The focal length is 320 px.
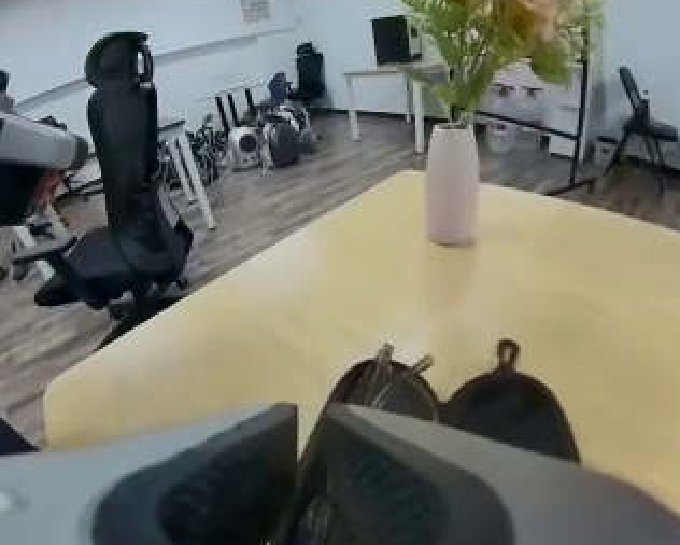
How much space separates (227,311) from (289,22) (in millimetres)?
5747

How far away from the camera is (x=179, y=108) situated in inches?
152.88

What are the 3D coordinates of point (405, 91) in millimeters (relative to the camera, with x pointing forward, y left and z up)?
(3648, -842, 2218)

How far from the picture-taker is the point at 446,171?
1.037 ft

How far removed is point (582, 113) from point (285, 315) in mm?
2133

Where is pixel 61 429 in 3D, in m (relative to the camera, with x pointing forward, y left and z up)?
(0.217, 0.243, -0.146)

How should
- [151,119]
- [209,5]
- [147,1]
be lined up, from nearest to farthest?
[151,119] < [147,1] < [209,5]

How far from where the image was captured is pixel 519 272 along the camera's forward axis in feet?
1.012

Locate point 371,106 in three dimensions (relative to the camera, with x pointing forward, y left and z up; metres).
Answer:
(4.197, -0.462, 2.302)

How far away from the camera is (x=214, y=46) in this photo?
3839mm

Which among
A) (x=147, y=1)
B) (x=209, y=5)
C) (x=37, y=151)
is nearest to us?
(x=37, y=151)

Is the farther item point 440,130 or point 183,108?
point 183,108

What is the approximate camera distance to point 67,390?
250 millimetres

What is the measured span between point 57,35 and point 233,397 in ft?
16.585

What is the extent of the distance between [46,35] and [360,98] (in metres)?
4.300

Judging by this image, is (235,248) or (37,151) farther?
(235,248)

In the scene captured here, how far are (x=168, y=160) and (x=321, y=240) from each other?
10.189 ft

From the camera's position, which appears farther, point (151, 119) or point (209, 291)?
point (151, 119)

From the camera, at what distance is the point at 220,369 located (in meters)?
0.265

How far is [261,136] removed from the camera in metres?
3.046

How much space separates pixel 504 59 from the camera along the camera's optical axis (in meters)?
0.207

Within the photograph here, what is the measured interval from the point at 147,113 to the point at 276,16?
187.63 inches

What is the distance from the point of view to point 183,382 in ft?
0.841
